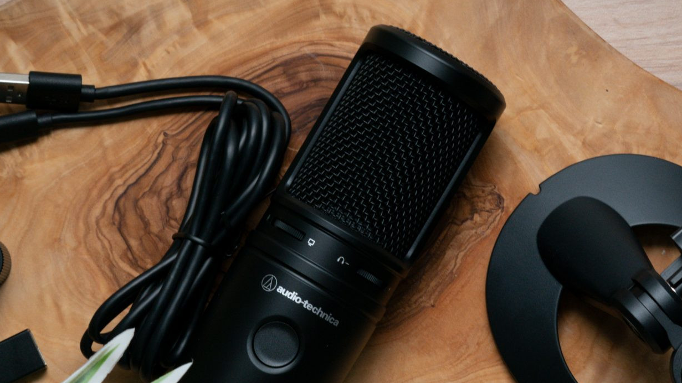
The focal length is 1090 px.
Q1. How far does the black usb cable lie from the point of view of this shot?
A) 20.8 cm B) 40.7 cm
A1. B)

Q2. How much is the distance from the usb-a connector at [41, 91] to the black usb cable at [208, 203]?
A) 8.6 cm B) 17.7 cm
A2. A)

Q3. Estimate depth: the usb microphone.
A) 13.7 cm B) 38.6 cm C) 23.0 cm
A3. B)

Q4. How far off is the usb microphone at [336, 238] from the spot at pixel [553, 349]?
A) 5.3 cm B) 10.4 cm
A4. B)

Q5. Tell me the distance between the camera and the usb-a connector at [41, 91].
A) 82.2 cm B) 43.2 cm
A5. B)

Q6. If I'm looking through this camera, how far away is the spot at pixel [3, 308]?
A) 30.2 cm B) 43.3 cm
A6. B)

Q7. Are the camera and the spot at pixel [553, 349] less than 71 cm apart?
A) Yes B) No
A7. A)

